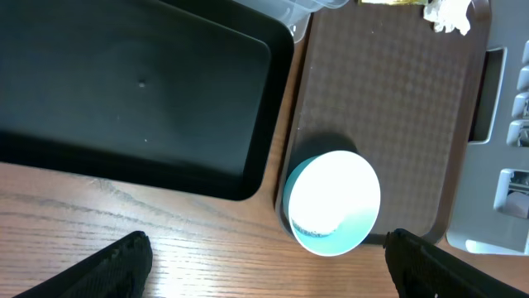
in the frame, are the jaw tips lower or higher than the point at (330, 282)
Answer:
Higher.
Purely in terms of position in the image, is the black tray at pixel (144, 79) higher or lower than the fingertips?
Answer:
Higher.
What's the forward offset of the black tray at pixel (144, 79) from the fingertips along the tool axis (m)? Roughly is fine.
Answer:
Around 0.20 m.
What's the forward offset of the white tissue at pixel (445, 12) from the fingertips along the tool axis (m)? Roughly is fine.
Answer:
Around 0.33 m.
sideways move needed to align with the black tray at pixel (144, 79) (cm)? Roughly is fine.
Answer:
Left: 12 cm.
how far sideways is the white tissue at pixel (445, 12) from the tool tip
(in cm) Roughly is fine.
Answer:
Right: 24 cm.
